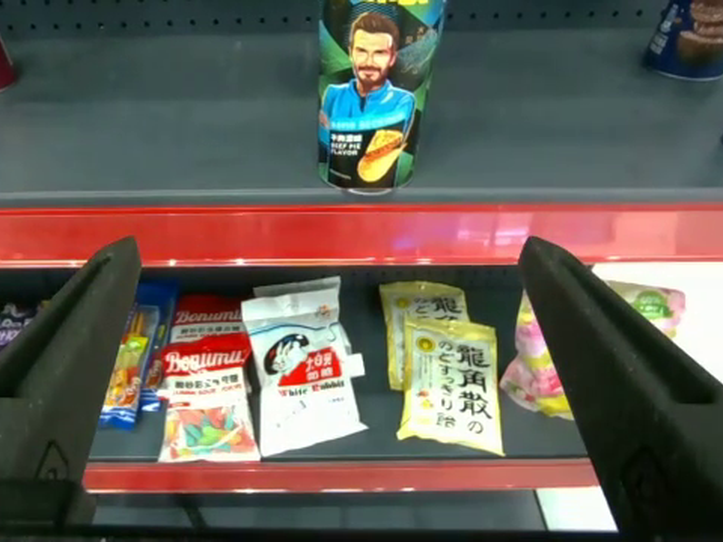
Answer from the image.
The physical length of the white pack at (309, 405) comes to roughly 21.0 cm.
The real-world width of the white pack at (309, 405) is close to 12.2 cm.
